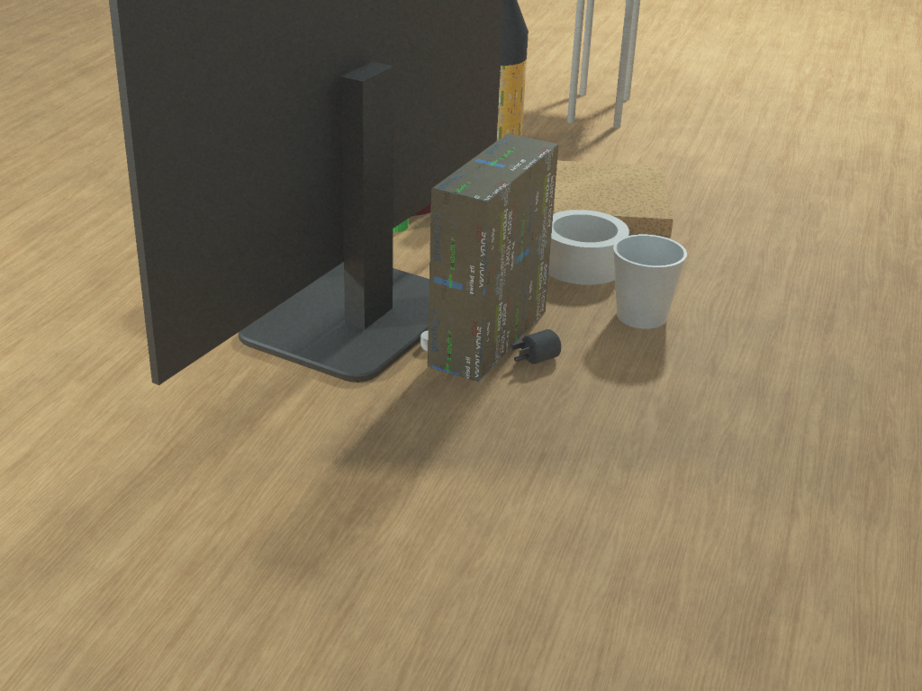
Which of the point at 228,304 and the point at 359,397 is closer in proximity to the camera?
the point at 228,304

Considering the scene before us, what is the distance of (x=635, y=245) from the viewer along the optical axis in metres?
1.351

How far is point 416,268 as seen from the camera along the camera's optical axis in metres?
1.439

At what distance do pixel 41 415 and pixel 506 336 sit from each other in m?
0.461

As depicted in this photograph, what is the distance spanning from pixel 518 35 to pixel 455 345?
1.852ft

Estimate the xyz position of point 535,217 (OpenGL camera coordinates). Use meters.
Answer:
(0.076, 0.131, -1.253)

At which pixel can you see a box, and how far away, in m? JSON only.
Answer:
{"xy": [616, 193], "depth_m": 1.586}

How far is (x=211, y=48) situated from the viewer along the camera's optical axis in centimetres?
99.4

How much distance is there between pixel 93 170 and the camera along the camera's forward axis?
1.653 metres

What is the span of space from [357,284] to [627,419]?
31.1 cm

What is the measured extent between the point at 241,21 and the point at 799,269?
763 mm

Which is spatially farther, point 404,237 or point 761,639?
point 404,237

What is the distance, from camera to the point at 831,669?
0.909 meters

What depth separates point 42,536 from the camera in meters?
1.008

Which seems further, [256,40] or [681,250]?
[681,250]

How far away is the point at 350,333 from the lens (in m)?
1.286

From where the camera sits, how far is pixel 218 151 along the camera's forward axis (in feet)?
3.409

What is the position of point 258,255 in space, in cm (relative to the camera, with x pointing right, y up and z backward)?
(-18.6, 8.3, -113.4)
